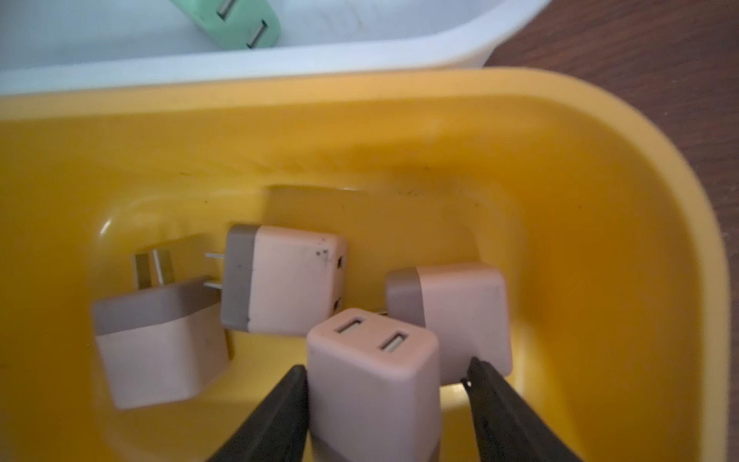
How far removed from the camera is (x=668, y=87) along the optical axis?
0.384 feet

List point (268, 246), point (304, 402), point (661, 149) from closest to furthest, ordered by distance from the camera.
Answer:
point (661, 149), point (304, 402), point (268, 246)

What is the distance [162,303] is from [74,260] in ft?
0.213

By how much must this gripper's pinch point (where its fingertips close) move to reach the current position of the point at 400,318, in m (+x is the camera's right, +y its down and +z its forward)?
(0.007, -0.020, 0.004)

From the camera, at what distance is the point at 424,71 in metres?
0.065

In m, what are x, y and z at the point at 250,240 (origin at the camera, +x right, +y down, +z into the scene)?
(-0.053, 0.003, 0.106)

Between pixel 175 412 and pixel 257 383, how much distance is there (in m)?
0.048

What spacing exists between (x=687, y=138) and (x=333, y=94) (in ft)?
0.519

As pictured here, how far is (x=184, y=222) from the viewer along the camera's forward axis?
13.3 cm

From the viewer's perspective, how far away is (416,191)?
0.402 ft

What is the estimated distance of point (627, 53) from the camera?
118 mm

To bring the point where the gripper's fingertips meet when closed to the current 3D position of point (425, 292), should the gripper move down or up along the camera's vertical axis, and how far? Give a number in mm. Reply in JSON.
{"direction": "up", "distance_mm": 30}

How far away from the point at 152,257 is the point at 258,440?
118mm

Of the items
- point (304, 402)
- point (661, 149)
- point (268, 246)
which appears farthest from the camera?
point (268, 246)

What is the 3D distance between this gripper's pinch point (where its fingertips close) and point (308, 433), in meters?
0.030

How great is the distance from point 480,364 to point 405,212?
0.216ft

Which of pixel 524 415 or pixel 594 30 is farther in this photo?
pixel 594 30

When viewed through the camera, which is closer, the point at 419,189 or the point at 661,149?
the point at 661,149

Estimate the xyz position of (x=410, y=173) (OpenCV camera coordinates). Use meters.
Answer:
(0.014, -0.025, 0.119)

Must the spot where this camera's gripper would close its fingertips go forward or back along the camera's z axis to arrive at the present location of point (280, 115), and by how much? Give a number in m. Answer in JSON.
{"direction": "back", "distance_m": 0.023}

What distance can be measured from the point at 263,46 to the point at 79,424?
0.197 m

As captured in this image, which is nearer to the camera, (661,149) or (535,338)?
(661,149)

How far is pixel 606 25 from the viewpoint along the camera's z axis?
0.118 m

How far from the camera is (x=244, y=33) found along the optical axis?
11.2cm

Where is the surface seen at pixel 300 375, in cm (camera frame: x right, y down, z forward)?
(-2.7, 4.5, 8.6)

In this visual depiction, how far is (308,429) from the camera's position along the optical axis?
0.085 meters

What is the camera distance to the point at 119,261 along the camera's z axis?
0.448 ft
